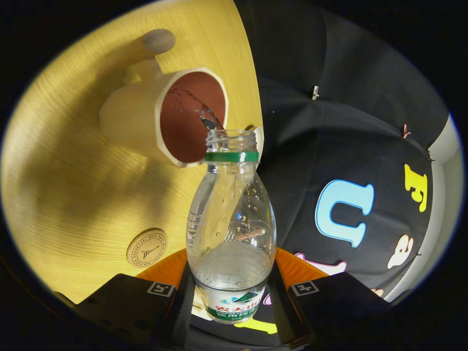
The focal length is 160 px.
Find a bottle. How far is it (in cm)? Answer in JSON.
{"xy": [231, 221], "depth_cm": 8.6}
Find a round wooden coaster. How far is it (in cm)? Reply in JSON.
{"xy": [148, 244], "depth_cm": 27.6}
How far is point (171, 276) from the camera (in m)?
0.08
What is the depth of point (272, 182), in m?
0.68
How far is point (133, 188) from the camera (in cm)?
22.3
